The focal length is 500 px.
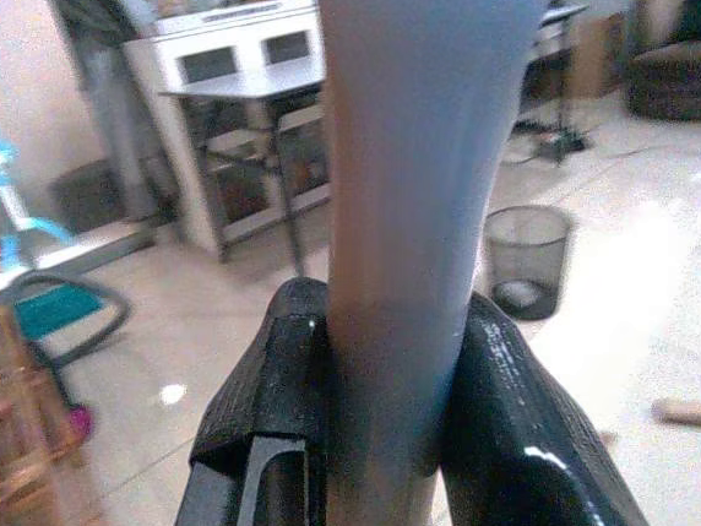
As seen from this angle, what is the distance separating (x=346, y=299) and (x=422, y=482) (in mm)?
37

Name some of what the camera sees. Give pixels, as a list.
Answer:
- pale broom handle (420,147)

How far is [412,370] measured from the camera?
0.220ft

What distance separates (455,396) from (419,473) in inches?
0.61

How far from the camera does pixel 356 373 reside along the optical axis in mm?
70

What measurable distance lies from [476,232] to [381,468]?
0.132ft

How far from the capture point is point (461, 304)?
2.58 inches

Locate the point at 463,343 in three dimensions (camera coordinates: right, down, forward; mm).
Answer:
(17, 12, 75)

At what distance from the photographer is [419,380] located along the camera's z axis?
0.068 m

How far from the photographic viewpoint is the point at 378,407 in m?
0.071

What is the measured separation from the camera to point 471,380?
2.77 inches

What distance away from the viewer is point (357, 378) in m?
0.070

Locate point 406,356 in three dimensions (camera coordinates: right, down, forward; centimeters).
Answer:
(0.7, 1.2, 6.6)

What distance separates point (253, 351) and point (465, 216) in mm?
34

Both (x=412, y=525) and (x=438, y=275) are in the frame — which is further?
(x=412, y=525)

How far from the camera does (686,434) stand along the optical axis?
974mm
